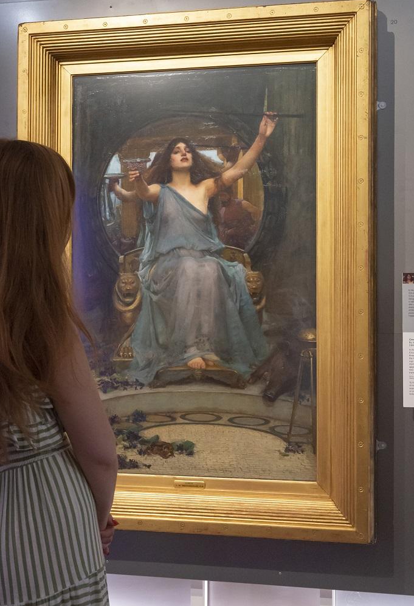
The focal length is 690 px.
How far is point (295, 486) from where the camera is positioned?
3.46 meters

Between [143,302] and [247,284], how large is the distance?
568 millimetres

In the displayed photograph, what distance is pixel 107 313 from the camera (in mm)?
3726

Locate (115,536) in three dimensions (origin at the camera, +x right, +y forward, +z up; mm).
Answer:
(-490, 3614, -1246)

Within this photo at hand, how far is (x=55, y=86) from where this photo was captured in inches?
152

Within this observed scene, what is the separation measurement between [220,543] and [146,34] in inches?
106

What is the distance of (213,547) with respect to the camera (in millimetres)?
3553

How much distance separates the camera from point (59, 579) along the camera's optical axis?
69.5 inches

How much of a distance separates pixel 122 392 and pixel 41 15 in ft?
7.03

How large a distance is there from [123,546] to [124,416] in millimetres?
699

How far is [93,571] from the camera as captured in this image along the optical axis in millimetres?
1843

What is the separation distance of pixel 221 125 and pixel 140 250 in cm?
78

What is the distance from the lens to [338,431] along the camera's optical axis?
11.2 ft

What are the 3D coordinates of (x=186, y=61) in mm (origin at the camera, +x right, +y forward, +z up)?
(-107, 3737, 1273)

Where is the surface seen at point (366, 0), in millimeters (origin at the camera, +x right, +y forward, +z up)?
(776, 3462, 1466)

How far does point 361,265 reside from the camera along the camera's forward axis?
11.2 feet

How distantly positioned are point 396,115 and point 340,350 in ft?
3.99

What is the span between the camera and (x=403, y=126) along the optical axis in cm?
353
